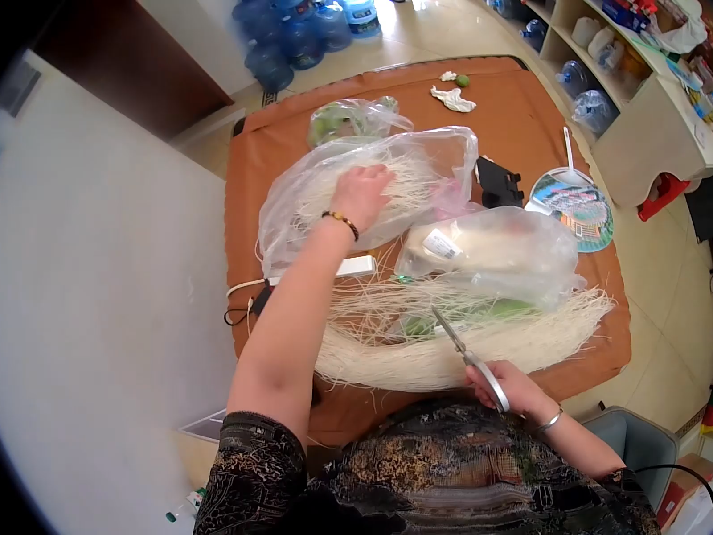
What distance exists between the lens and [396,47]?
5.575ft

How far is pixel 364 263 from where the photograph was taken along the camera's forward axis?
0.539 m

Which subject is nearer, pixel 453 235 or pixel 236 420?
pixel 236 420

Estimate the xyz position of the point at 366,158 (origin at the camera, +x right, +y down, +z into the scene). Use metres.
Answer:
(0.014, -0.184, 0.440)

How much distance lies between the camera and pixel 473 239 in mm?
440

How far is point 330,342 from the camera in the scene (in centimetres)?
50.9

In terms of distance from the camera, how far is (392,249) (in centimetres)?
55.9

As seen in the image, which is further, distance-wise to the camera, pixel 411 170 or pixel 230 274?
pixel 230 274

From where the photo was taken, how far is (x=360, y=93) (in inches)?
25.57

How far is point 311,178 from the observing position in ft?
1.449

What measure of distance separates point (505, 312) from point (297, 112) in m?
0.736

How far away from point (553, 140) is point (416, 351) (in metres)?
0.600

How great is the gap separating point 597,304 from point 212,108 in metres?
2.909

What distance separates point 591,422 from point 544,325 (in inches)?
42.16

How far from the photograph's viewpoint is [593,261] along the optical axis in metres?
0.444

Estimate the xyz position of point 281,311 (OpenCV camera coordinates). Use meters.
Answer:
(-0.083, 0.048, 0.294)

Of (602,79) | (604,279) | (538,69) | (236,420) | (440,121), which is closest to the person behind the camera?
(236,420)

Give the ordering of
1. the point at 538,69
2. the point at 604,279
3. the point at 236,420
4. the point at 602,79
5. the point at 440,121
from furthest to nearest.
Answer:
the point at 538,69
the point at 602,79
the point at 440,121
the point at 604,279
the point at 236,420

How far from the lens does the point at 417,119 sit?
616mm

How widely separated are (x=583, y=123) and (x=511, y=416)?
1.648m

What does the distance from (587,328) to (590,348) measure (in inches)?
2.98

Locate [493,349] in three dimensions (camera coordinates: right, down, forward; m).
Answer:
(0.230, 0.141, 0.410)
